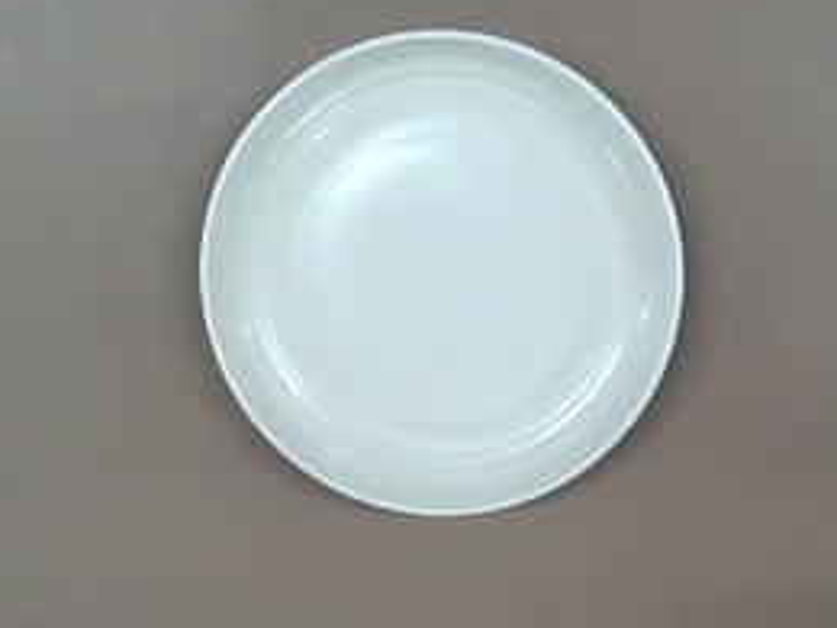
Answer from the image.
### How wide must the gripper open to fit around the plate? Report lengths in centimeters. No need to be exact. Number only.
20

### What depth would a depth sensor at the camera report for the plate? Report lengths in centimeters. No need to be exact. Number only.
53

